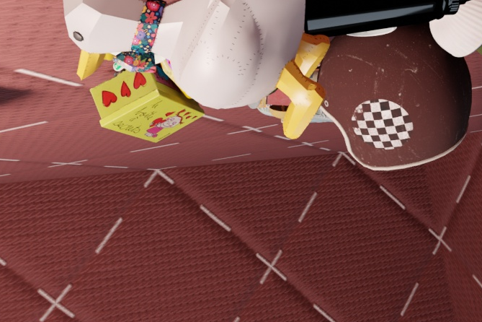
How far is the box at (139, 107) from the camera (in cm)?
119.5
